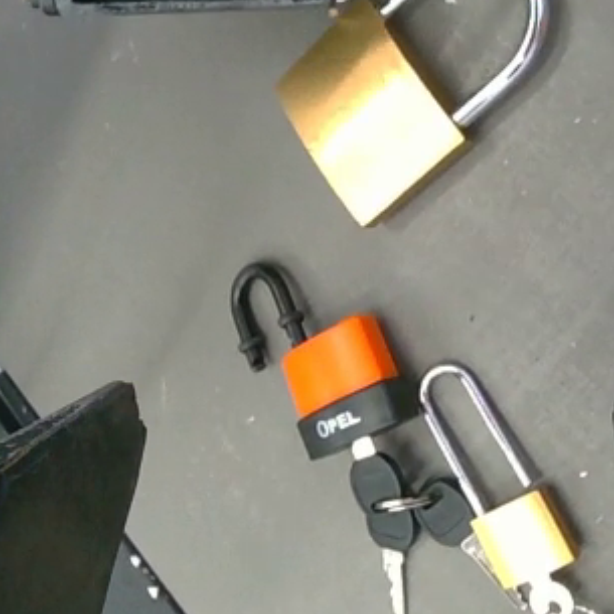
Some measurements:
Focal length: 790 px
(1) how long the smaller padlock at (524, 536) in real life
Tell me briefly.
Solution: Probably 8.4 cm.
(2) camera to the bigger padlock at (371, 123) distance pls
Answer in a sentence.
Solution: I'd say 27.5 cm.
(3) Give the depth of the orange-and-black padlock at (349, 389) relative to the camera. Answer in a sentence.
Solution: Its depth is about 28.2 cm.
